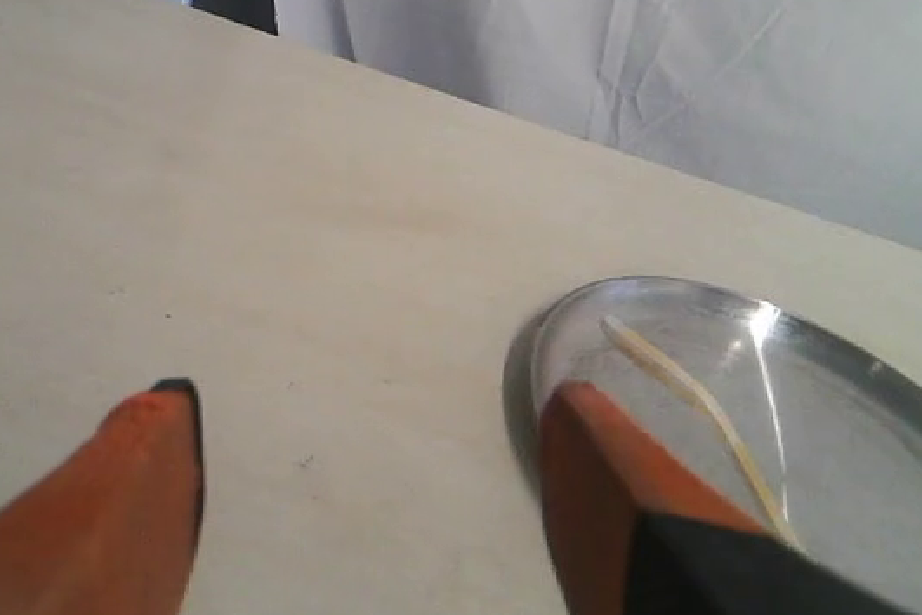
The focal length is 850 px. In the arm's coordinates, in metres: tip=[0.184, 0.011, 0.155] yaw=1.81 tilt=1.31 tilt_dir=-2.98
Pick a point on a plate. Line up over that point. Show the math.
Plate: pixel (842, 416)
Where the gripper would land: below the image
Error right in the image ~ 0.304 m
Error up in the image ~ 0.222 m
Image right, in the arm's axes = (cos(yaw), sin(yaw)) = (cos(1.81), sin(1.81)) = (-0.237, 0.972)
Image up, in the arm's axes = (-sin(yaw), cos(yaw)) = (-0.972, -0.237)
Move = error right * image right + error up * image up = 0.304 * (-0.237, 0.972) + 0.222 * (-0.972, -0.237) = (-0.288, 0.243) m
New position = tip + move = (0.184, 0.011) + (-0.288, 0.243) = (-0.104, 0.254) m
Length of the move = sqrt((-0.288)**2 + 0.243**2) = 0.377 m
Already lined up (within 0.02 m)? 0.377 >= 0.02, so no
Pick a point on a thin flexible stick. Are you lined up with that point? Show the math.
Thin flexible stick: pixel (709, 405)
Where the gripper would land: below the image
Error right in the image ~ 0.226 m
Error up in the image ~ 0.212 m
Image right, in the arm's axes = (cos(yaw), sin(yaw)) = (cos(1.81), sin(1.81)) = (-0.237, 0.972)
Image up, in the arm's axes = (-sin(yaw), cos(yaw)) = (-0.972, -0.237)
Move = error right * image right + error up * image up = 0.226 * (-0.237, 0.972) + 0.212 * (-0.972, -0.237) = (-0.260, 0.169) m
New position = tip + move = (0.184, 0.011) + (-0.260, 0.169) = (-0.076, 0.180) m
Length of the move = sqrt((-0.260)**2 + 0.169**2) = 0.310 m
Lined up (within 0.02 m)? 0.310 >= 0.02, so no
